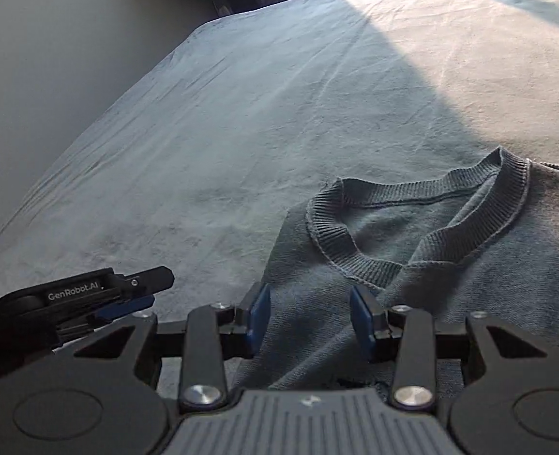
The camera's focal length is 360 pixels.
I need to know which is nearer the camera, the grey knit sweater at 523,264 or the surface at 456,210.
the grey knit sweater at 523,264
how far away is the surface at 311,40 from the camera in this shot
approx. 68.6 centimetres
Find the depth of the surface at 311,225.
approx. 27.6 centimetres
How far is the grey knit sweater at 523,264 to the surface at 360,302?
approx. 14.6 centimetres
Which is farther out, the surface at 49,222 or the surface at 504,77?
the surface at 49,222
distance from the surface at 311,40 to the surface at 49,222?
approx. 68.8 centimetres
